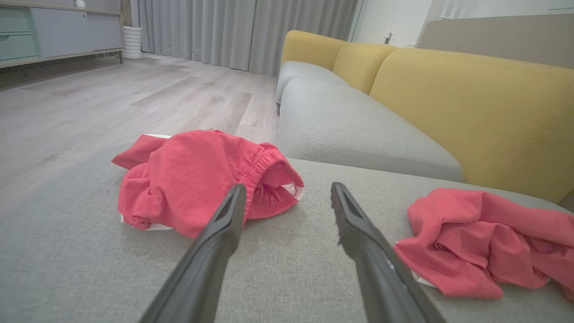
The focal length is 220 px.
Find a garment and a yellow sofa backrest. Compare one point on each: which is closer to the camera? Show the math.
Garment: pixel (484, 237), depth ≈ 21.4 cm
Yellow sofa backrest: pixel (470, 107), depth ≈ 75.3 cm
Comparison: 21.4 < 75.3
Closer to the camera: garment
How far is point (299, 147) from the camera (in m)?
0.657
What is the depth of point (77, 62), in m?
2.107
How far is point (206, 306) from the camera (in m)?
0.060
